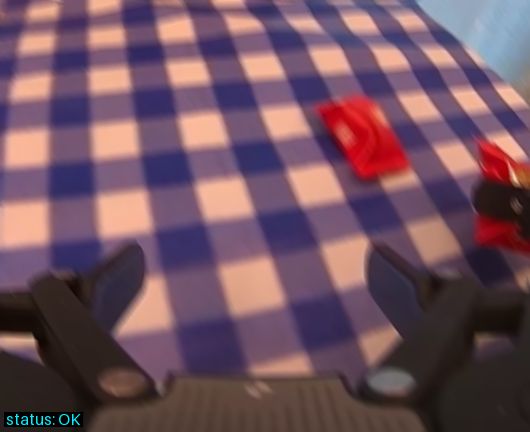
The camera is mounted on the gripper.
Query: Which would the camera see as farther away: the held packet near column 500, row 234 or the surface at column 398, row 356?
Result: The held packet near column 500, row 234.
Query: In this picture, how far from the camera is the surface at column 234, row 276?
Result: 23.2 cm, roughly.
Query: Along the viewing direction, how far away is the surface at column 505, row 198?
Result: Roughly 21.0 cm from the viewpoint.
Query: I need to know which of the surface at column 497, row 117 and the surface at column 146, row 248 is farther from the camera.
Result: The surface at column 497, row 117 is further away.
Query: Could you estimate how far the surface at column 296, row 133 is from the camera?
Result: 29.8 cm or so.
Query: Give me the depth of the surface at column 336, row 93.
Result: About 32.8 cm from the camera.
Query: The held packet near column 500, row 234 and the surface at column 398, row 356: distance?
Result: ~18.6 cm
